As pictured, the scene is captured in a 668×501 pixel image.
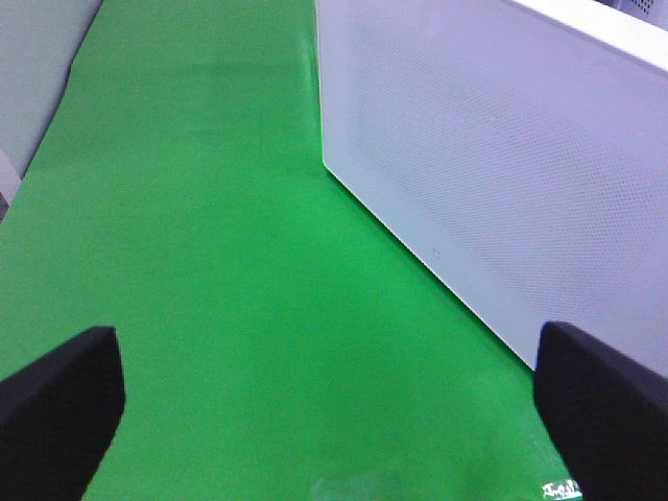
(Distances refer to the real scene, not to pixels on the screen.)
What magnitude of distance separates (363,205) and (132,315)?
0.23m

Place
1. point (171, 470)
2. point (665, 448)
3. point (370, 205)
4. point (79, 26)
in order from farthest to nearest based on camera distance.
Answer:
point (79, 26)
point (370, 205)
point (171, 470)
point (665, 448)

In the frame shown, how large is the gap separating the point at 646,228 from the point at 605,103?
0.211 ft

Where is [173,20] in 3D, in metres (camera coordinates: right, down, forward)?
(-0.237, -0.311, 0.778)

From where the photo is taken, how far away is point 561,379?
4.33 inches

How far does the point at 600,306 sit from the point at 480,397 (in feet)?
0.37

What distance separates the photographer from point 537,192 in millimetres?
303

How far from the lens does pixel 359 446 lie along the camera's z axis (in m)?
0.35

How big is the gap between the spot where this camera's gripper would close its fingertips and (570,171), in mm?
211

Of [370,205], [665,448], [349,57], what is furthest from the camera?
[370,205]

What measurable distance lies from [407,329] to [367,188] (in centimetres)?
13.6

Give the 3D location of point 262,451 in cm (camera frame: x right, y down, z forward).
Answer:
(-4.7, 15.1, 35.1)

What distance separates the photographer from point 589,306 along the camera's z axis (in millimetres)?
308

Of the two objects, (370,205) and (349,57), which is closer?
(349,57)

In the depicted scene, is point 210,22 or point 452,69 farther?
point 210,22

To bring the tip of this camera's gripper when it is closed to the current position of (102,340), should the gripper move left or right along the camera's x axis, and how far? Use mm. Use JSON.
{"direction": "left", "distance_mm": 48}

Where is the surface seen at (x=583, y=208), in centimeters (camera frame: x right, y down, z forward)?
(13.6, -1.1, 28.0)

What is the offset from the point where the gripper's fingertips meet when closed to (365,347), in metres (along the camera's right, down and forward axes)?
(0.026, 0.061, 0.278)

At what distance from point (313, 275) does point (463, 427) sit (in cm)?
17.0

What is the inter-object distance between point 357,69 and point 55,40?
473mm

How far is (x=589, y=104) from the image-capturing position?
252mm

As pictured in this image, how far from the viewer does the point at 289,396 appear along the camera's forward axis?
376mm

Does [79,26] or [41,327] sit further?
[79,26]

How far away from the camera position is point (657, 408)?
0.08 m

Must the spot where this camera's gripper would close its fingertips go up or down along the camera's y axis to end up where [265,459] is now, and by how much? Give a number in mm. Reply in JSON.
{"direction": "down", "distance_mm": 123}

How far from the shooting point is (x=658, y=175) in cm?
23.8

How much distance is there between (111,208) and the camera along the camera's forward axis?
517 millimetres
